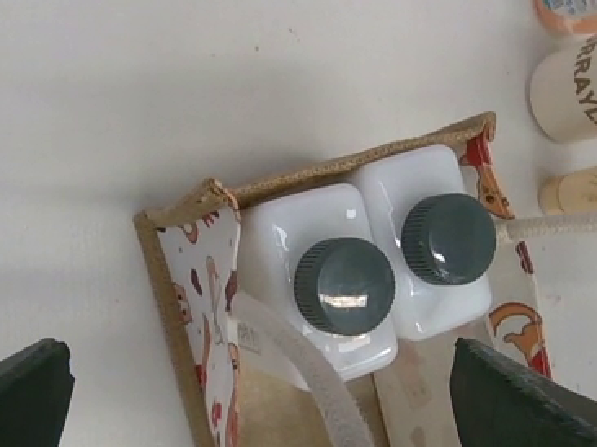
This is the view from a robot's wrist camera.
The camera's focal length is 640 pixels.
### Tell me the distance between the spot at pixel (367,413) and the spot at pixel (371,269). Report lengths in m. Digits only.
0.218

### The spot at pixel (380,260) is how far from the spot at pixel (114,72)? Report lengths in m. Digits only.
0.224

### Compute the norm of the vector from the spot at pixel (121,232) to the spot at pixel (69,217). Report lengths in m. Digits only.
0.031

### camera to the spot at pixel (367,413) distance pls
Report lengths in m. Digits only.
0.417

